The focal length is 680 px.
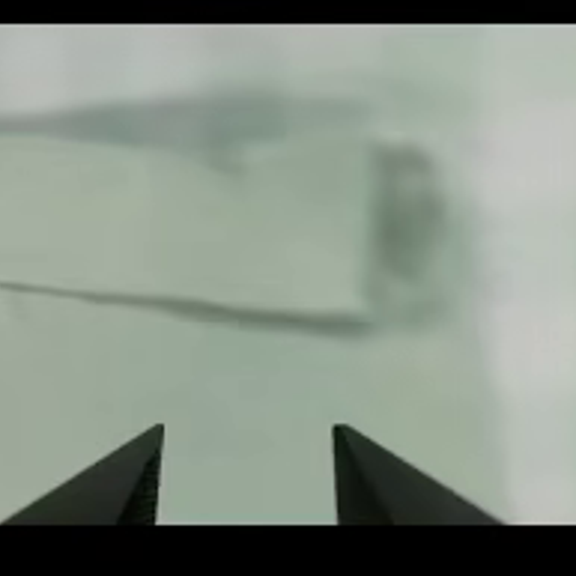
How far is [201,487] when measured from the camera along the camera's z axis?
36.3 cm

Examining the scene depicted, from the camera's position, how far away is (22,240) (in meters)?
0.38

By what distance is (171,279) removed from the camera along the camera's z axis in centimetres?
34.3

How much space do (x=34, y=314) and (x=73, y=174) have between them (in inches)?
3.39

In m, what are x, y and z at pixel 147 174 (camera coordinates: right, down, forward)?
(-0.070, -0.056, 0.338)

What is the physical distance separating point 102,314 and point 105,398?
49 millimetres

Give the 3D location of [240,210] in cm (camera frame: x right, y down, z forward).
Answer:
(-2.3, -3.7, 32.2)

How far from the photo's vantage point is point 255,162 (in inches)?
12.42

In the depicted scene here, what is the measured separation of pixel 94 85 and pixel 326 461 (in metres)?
0.22

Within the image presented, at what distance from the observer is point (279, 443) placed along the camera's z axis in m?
0.34

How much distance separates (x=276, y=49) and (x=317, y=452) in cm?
18.7

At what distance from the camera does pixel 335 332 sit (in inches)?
12.40

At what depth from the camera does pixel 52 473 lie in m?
0.40

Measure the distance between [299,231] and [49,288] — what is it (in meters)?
0.15

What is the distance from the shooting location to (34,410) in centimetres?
39.8

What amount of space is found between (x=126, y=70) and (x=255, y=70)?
68 mm

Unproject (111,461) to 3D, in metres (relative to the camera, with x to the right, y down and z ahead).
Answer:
(-0.042, 0.041, 0.160)

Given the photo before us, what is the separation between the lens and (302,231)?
31.2 cm
